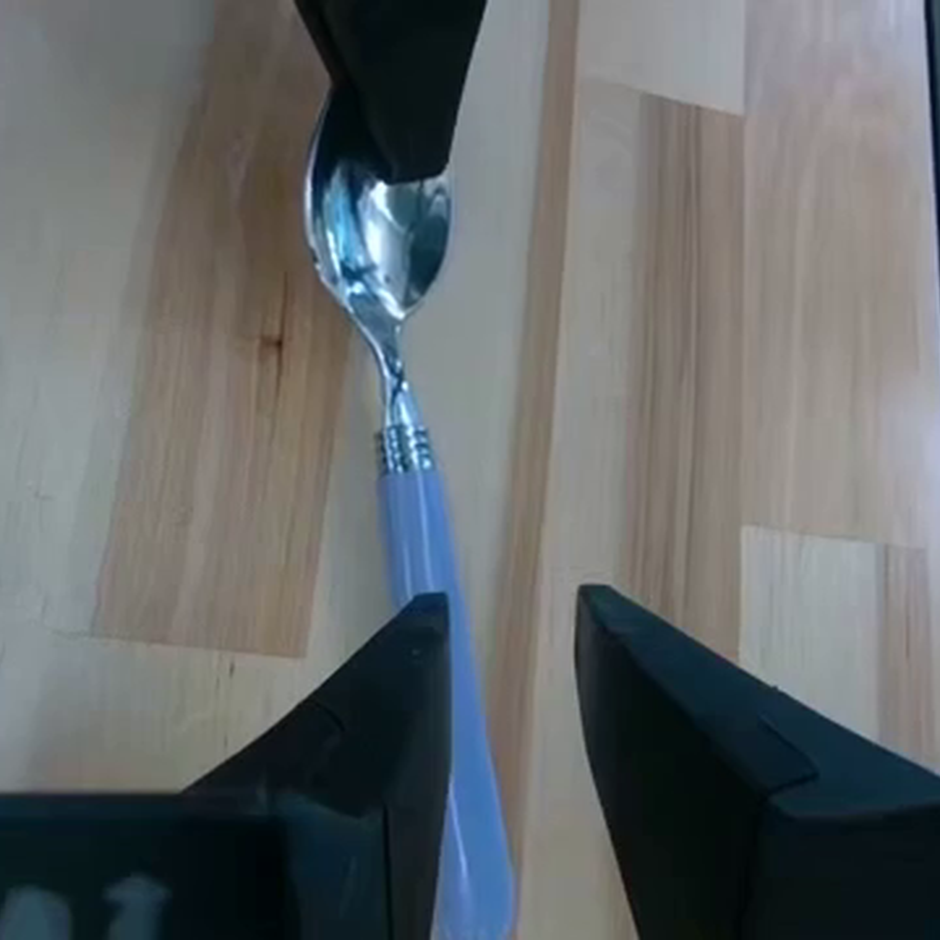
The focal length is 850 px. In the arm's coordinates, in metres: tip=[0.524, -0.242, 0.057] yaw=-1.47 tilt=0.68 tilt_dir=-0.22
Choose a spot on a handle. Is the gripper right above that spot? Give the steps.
Handle: pixel (479, 883)
Where the gripper would land: (420, 660)
Gap right in the picture ≈ 0.010 m
Gap up in the picture ≈ -0.038 m
Picture right, in the arm's axes = (cos(yaw), sin(yaw)) = (cos(-1.47), sin(-1.47)) = (0.101, -0.995)
Picture up, in the arm's axes = (-sin(yaw), cos(yaw)) = (0.995, 0.101)
Move = gap right × picture right + gap up × picture up = 0.010 × (0.101, -0.995) + (-0.038) × (0.995, 0.101) = (-0.037, -0.014) m
Target = tip + move = (0.524, -0.242) + (-0.037, -0.014) = (0.487, -0.256) m
Length of the move = √((-0.037)² + (-0.014)²) = 0.040 m
Lined up (within 0.02 m)? 0.040 ≥ 0.02, so no
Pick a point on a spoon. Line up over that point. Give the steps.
Spoon: pixel (379, 223)
Where the gripper would land: (420, 660)
Gap right in the picture ≈ -0.011 m
Gap up in the picture ≈ 0.083 m
Picture right, in the arm's axes = (cos(yaw), sin(yaw)) = (cos(-1.47), sin(-1.47)) = (0.101, -0.995)
Picture up, in the arm's axes = (-sin(yaw), cos(yaw)) = (0.995, 0.101)
Move = gap right × picture right + gap up × picture up = -0.011 × (0.101, -0.995) + 0.083 × (0.995, 0.101) = (0.081, 0.019) m
Target = tip + move = (0.524, -0.242) + (0.081, 0.019) = (0.605, -0.223) m
Length of the move = √(0.081² + 0.019²) = 0.083 m
Lined up to begin with (within 0.02 m)? 0.083 ≥ 0.02, so no
